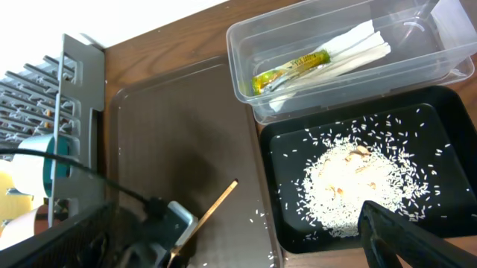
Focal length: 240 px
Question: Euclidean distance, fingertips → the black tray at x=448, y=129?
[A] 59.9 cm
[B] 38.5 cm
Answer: B

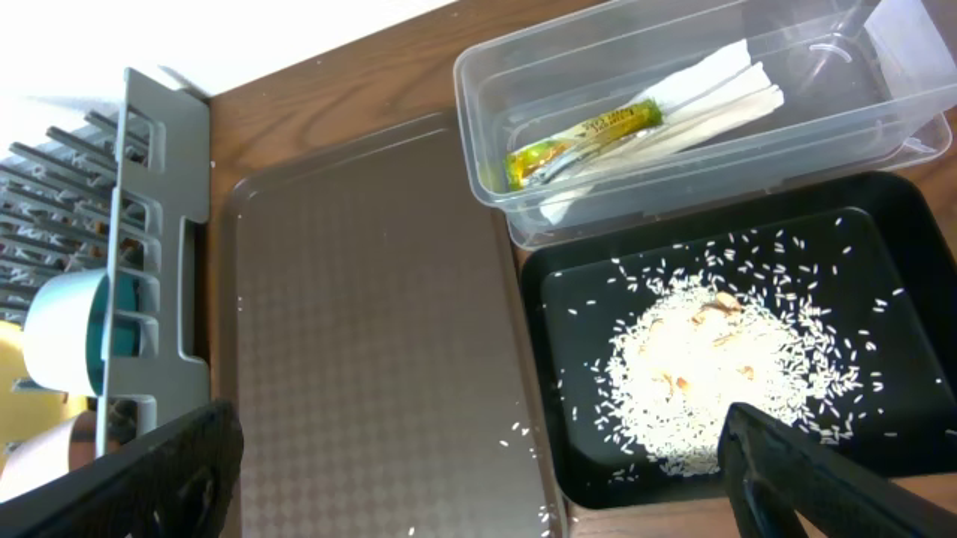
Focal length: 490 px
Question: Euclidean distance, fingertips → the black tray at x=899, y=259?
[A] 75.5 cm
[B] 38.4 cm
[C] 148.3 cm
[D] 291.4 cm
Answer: B

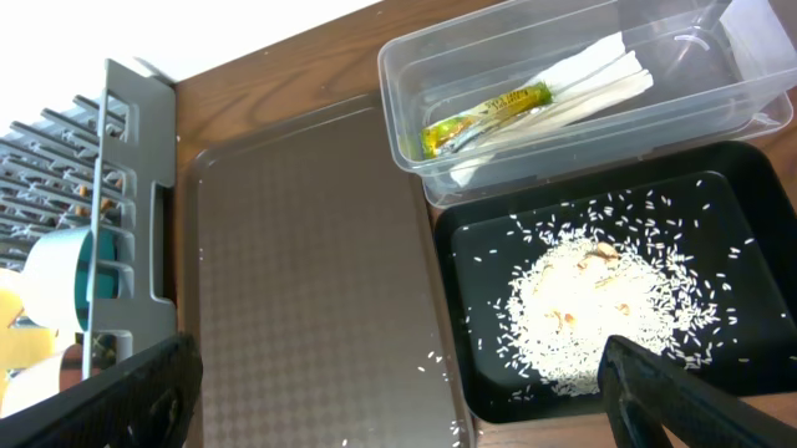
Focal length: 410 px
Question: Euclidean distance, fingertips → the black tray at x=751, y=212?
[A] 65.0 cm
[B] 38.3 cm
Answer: B

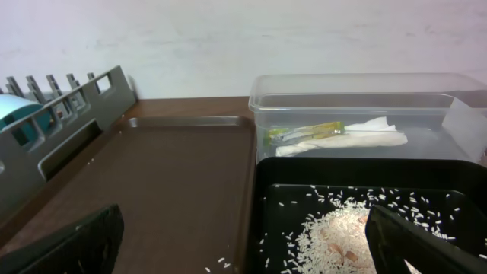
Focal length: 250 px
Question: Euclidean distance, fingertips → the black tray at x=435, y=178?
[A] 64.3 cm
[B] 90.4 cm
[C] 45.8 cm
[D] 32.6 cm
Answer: D

